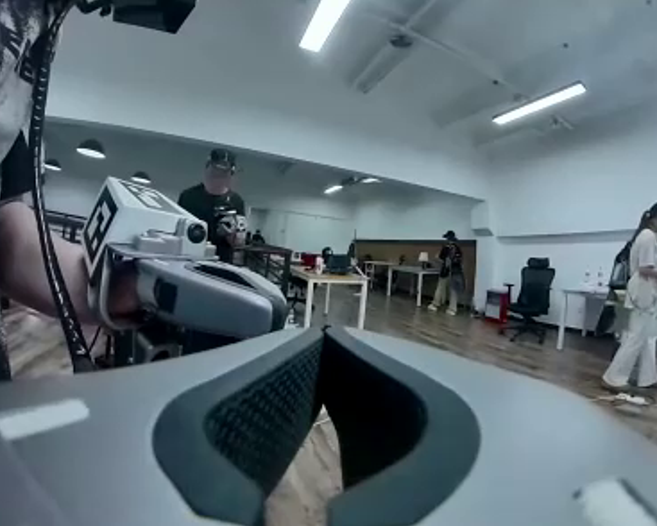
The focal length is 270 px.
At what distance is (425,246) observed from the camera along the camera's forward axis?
240.91 inches

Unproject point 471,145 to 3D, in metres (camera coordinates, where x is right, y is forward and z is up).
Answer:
(2.819, 4.518, 2.162)

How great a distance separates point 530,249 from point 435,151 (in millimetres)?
2500

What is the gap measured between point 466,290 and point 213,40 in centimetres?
628.0

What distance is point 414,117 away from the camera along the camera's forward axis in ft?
12.835

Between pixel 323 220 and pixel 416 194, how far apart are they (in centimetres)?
232.0

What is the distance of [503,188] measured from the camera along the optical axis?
455.0 cm

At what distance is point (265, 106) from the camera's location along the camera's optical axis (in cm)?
304.3

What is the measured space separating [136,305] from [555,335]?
5066 mm

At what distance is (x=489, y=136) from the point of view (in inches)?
166.63

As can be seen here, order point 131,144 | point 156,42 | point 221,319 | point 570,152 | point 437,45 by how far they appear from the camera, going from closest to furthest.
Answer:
point 221,319
point 437,45
point 156,42
point 570,152
point 131,144

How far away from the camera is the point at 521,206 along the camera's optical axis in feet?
13.941

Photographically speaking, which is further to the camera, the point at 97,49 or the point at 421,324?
the point at 421,324

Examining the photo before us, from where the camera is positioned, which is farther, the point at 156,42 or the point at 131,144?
the point at 131,144

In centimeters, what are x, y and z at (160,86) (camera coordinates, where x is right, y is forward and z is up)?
(-213.1, 253.6, 206.7)

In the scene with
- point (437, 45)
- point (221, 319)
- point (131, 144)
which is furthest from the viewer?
point (131, 144)

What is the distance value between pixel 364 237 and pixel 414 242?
1.241 meters

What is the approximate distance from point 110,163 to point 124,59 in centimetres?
323.6

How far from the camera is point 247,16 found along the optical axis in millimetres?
2348

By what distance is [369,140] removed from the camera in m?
3.656

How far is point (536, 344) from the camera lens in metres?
3.232

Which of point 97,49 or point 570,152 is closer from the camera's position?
point 97,49

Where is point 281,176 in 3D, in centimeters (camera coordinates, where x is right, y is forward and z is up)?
(-93.3, 508.4, 169.3)
